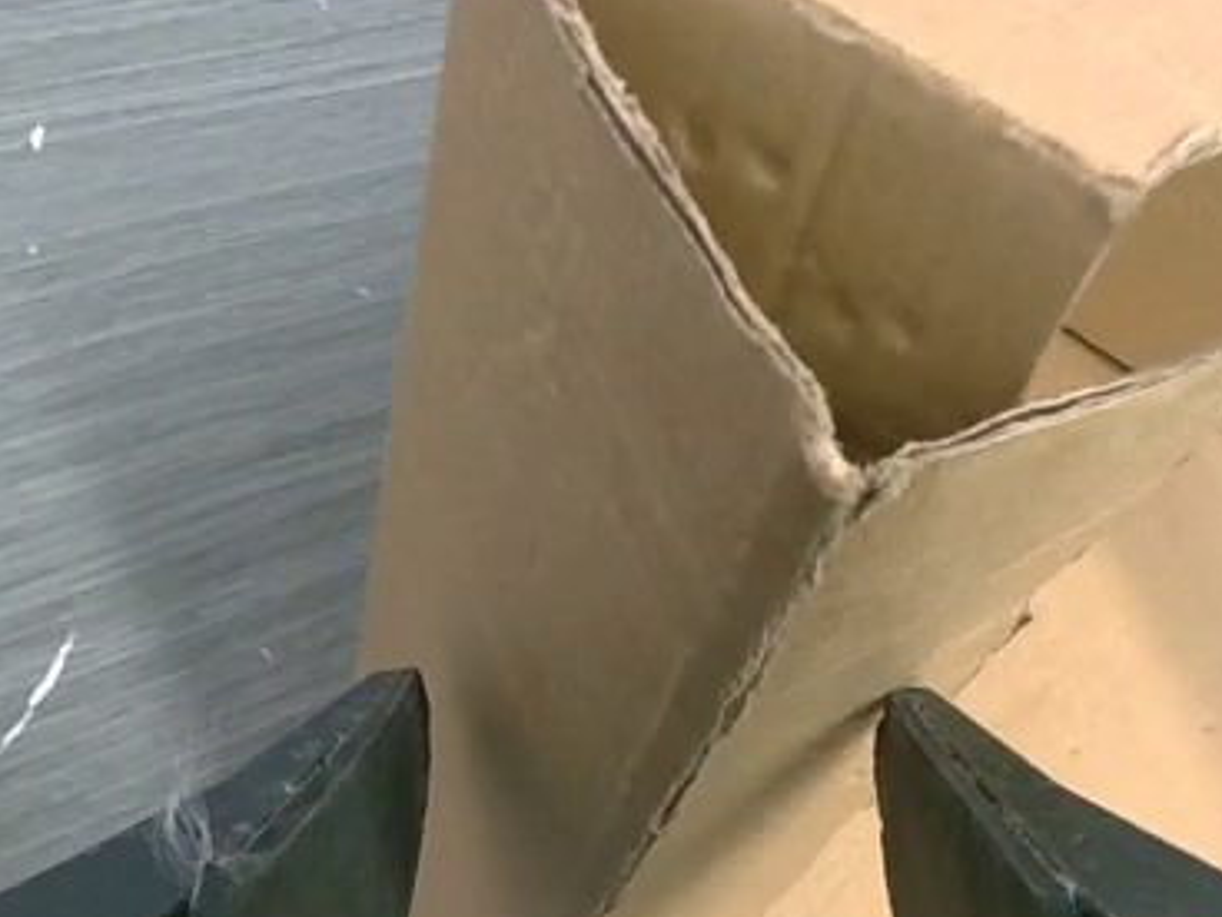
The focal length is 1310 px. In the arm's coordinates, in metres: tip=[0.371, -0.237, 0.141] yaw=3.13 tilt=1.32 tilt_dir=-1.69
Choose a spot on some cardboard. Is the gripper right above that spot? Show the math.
Cardboard: pixel (898, 177)
Going straight down, the gripper lands at: (640, 695)
Gap right in the picture ~ -0.007 m, after correcting for the viewing angle (in raw pixels, the point is right of the landing spot)
Gap up in the picture ~ 0.020 m
Picture right, in the arm's axes = (cos(yaw), sin(yaw)) = (cos(3.13), sin(3.13)) = (-1.000, 0.012)
Picture up, in the arm's axes = (-sin(yaw), cos(yaw)) = (-0.012, -1.000)
Move = gap right * picture right + gap up * picture up = -0.007 * (-1.000, 0.012) + 0.020 * (-0.012, -1.000) = (0.007, -0.020) m
New position = tip + move = (0.371, -0.237) + (0.007, -0.020) = (0.378, -0.257) m
Distance to move = sqrt(0.007**2 + (-0.020)**2) = 0.021 m
Lined up (within 0.02 m)? 0.021 >= 0.02, so no
